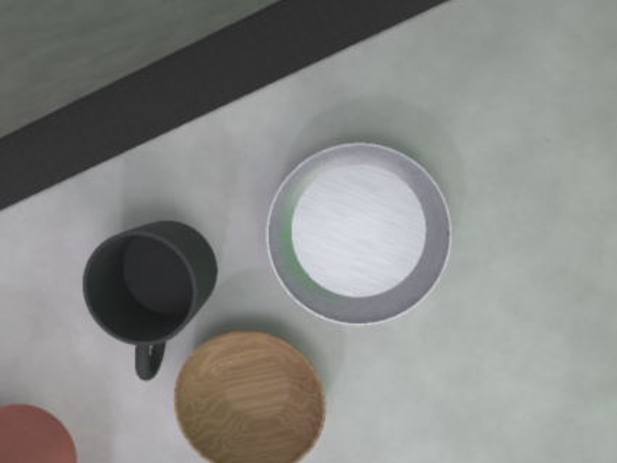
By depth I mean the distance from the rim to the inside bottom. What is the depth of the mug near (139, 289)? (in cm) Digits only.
6.2

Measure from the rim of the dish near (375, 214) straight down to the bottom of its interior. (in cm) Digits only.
2.3

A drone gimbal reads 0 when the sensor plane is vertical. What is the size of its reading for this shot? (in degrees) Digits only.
81

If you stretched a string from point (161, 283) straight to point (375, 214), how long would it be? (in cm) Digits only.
16.4

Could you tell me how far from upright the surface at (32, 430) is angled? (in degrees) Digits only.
3

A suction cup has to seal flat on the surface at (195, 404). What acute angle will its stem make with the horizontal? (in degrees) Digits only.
40

